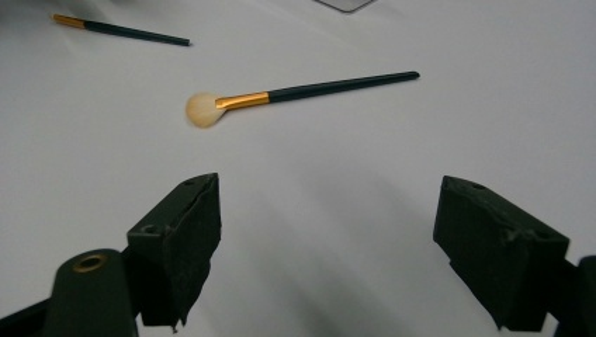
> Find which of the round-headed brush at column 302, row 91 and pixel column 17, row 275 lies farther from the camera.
The round-headed brush at column 302, row 91, it's more distant.
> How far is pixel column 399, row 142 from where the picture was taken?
That's 7.3 in.
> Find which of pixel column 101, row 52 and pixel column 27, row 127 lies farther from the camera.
Probably pixel column 101, row 52.
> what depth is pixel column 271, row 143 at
Close to 7.4 in.
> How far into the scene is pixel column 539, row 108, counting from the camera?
7.7 in or so.
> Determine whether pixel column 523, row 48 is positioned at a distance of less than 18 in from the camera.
Yes
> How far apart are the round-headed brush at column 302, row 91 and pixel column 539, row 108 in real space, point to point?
Best guess: 6.1 in.
